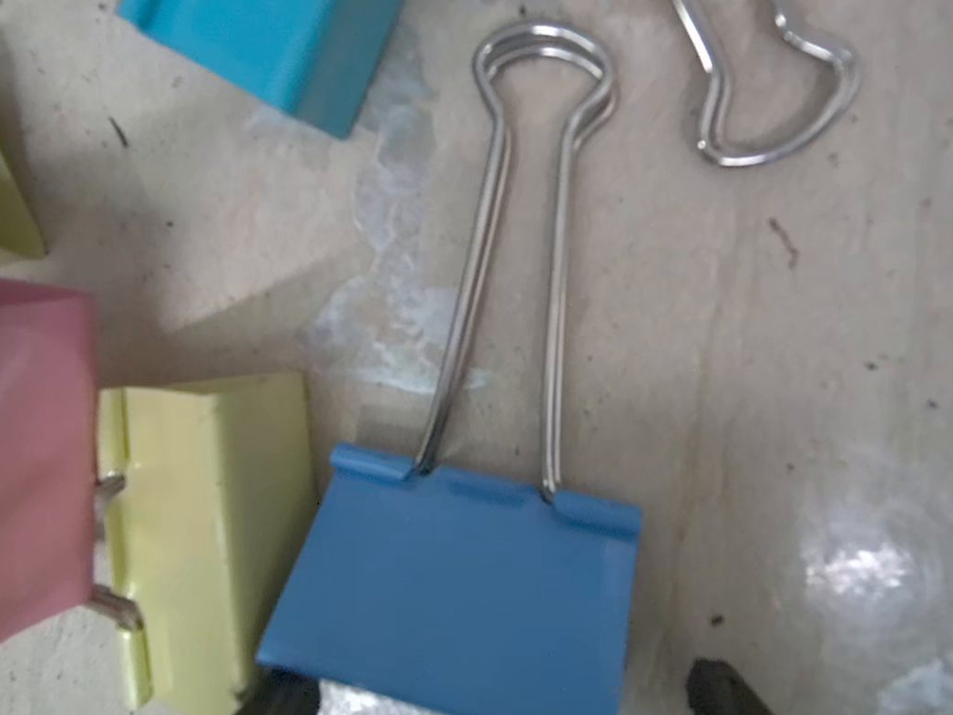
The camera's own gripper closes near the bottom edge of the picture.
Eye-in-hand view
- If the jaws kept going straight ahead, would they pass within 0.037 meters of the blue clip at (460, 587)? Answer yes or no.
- Yes.
